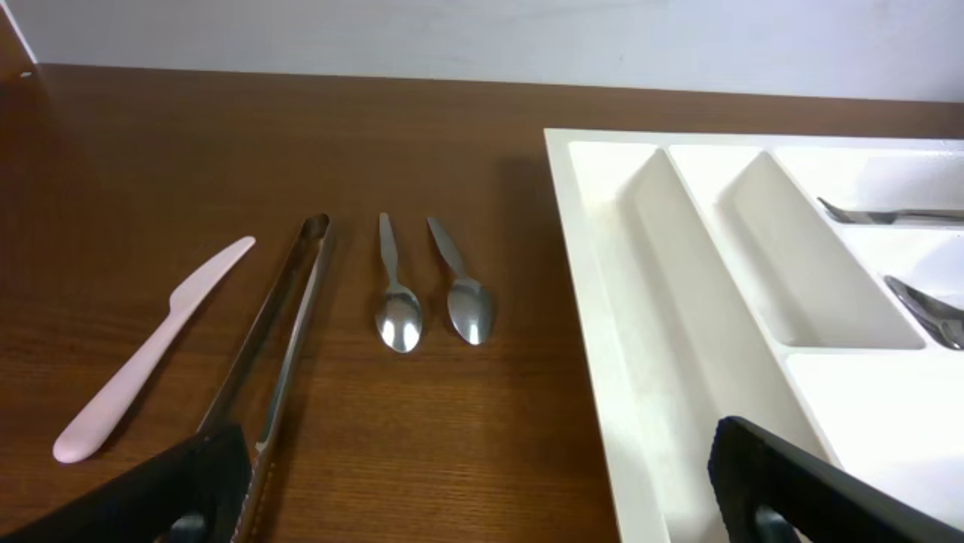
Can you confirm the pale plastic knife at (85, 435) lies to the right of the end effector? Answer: No.
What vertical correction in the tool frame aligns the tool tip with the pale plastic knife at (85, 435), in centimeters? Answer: down by 10.4
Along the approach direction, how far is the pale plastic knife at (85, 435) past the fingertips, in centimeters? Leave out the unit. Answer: 10.7
